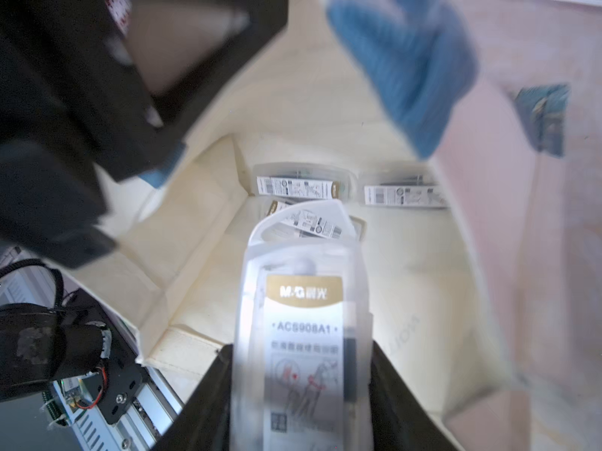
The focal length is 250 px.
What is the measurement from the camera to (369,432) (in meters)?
0.065

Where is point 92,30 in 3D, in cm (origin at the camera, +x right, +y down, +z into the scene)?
(-5.7, -4.9, 6.7)

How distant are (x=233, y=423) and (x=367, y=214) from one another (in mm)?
264

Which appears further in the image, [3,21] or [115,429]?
[115,429]

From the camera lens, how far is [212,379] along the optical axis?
6.6 centimetres

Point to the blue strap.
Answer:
(407, 78)

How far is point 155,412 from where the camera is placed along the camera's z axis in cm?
32.3

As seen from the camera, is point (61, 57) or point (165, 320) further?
point (165, 320)

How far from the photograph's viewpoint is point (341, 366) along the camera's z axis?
71mm

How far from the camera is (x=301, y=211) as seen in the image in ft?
0.323

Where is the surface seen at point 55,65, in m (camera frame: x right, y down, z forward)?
(-0.060, -0.036, 0.060)

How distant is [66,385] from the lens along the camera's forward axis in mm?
351

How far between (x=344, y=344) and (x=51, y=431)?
0.502 m

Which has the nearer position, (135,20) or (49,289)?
(135,20)

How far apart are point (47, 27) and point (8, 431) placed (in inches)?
22.00

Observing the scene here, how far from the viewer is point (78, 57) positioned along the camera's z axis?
64mm

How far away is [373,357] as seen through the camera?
77 mm

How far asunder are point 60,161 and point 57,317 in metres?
0.378
